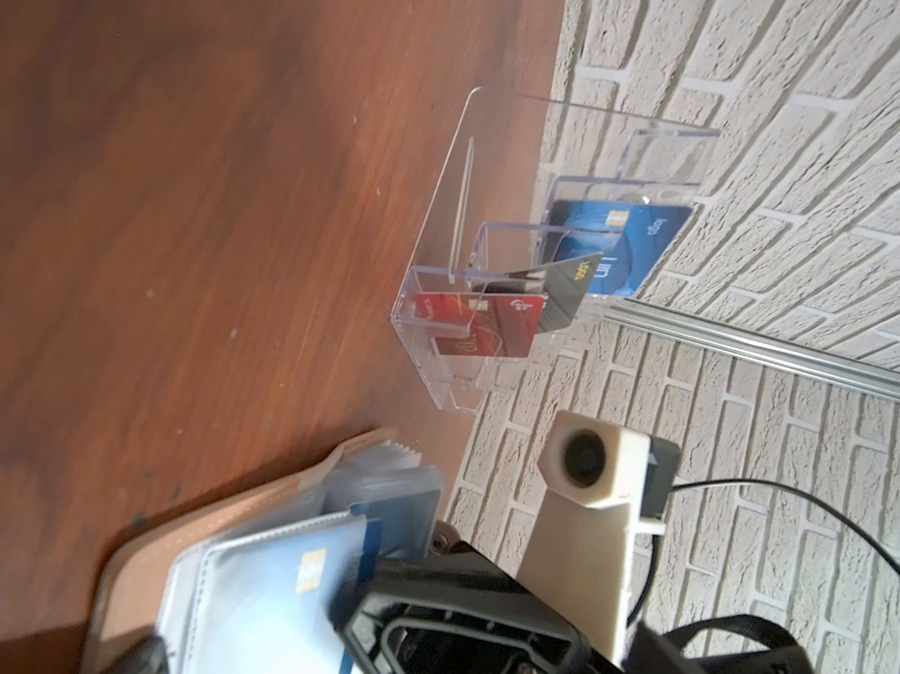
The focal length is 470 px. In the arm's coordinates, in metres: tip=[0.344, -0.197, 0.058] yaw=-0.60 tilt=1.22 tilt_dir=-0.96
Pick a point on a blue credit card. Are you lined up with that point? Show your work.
Blue credit card: pixel (649, 223)
Where the gripper would land if lowered straight down: (218, 563)
Offset right in the image ≈ 0.180 m
Offset up in the image ≈ 0.004 m
Image right, in the arm's axes = (cos(yaw), sin(yaw)) = (cos(-0.60), sin(-0.60)) = (0.825, -0.565)
Image up, in the arm's axes = (-sin(yaw), cos(yaw)) = (0.565, 0.825)
Move = offset right × image right + offset up × image up = 0.180 × (0.825, -0.565) + 0.004 × (0.565, 0.825) = (0.151, -0.098) m
Goal = tip + move = (0.344, -0.197) + (0.151, -0.098) = (0.495, -0.295) m
Length of the move = √(0.151² + (-0.098)²) = 0.180 m
Lined up (within 0.02 m)? 0.180 ≥ 0.02, so no
